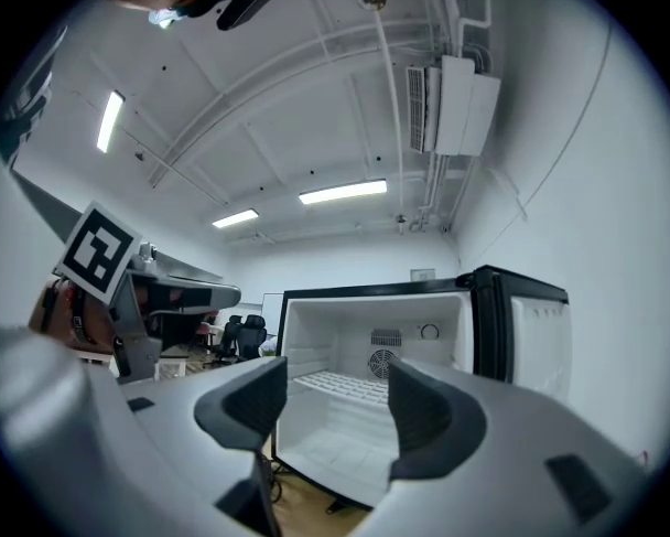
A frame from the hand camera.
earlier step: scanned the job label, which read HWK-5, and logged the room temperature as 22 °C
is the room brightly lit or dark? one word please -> bright
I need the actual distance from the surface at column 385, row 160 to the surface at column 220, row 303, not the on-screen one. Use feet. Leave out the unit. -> 9
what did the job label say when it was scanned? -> the job label read HWK-5.
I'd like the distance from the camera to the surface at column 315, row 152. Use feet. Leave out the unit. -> 7
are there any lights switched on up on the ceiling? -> yes, several are on
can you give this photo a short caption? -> gripper facing an open, empty fridge
